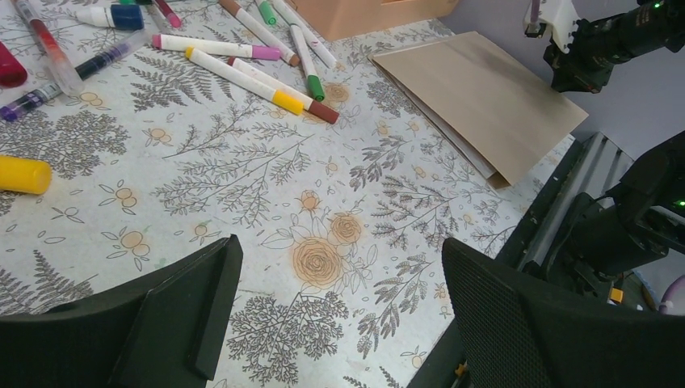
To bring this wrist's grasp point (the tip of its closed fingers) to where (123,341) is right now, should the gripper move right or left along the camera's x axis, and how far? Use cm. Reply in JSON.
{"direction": "left", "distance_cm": 4.3}

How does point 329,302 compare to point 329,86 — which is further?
point 329,86

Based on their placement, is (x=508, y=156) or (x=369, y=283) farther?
(x=508, y=156)

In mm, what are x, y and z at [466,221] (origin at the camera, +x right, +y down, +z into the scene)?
(125, 25, 353)

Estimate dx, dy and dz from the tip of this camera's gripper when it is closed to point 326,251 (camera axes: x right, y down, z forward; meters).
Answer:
(-0.012, 0.024, 0.128)

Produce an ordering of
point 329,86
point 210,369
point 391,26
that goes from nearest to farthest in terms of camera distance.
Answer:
point 210,369
point 329,86
point 391,26

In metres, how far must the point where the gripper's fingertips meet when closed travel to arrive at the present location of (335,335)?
0.12

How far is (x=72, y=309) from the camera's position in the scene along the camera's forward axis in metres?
0.07

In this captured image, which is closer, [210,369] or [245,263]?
[210,369]

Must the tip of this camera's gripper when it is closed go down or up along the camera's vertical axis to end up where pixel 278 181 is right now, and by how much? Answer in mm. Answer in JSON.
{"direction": "up", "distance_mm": 33}

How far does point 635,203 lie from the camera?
312mm

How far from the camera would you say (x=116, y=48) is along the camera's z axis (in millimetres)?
301

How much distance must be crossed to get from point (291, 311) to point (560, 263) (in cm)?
28.4

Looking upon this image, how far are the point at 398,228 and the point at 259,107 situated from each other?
0.573ft

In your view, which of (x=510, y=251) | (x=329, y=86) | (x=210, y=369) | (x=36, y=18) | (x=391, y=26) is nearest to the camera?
(x=210, y=369)

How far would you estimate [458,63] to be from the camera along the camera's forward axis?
1.667ft

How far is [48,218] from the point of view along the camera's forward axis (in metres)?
0.22

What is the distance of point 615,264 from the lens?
0.34m

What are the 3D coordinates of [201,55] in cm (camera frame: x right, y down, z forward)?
(-13.6, -13.6, 33.0)

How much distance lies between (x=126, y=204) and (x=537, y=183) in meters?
0.44

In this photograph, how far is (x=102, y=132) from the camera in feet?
0.86

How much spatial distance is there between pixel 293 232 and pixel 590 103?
1.922 feet

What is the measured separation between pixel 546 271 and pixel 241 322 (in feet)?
0.95

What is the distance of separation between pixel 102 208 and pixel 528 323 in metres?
0.26

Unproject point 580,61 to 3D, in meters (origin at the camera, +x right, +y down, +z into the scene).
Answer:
(0.330, -0.190, 0.479)

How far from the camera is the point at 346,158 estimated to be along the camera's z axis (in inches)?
13.38

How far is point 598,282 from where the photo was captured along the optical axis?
0.35m
